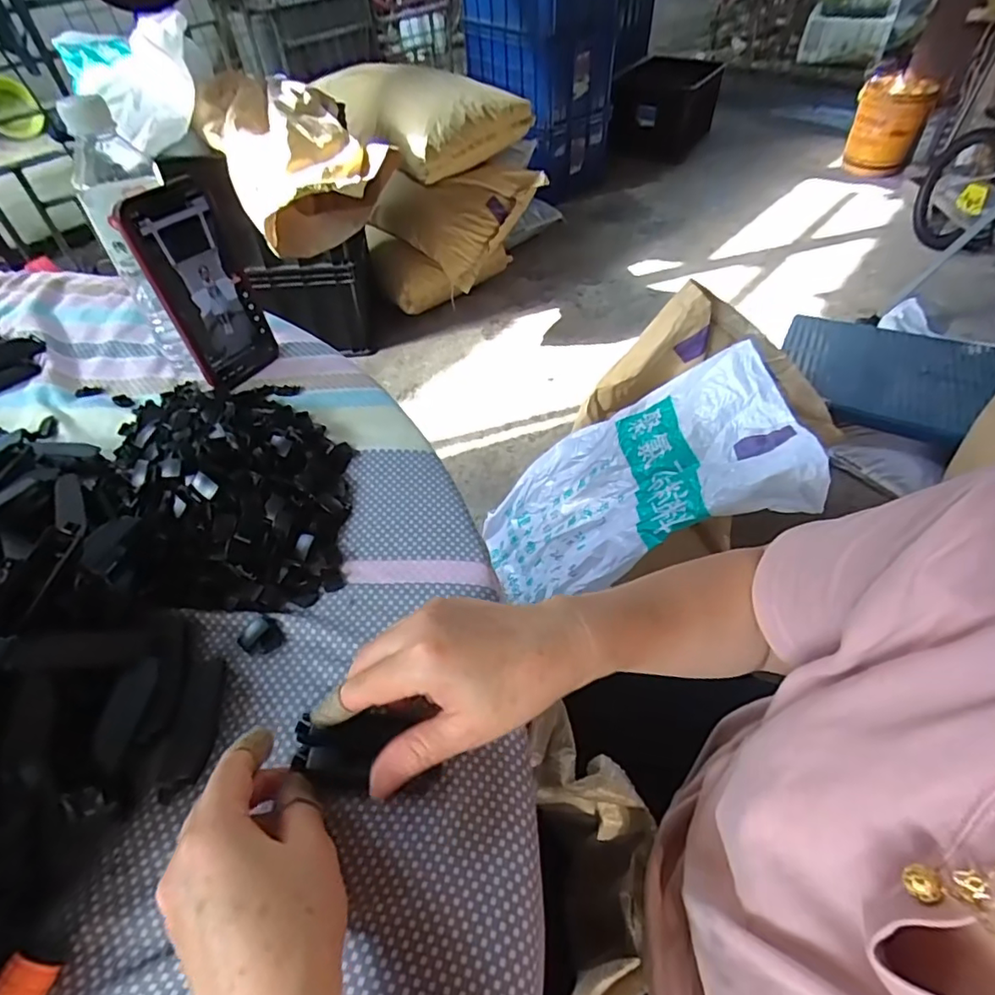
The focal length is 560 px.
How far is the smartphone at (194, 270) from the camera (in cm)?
47.7
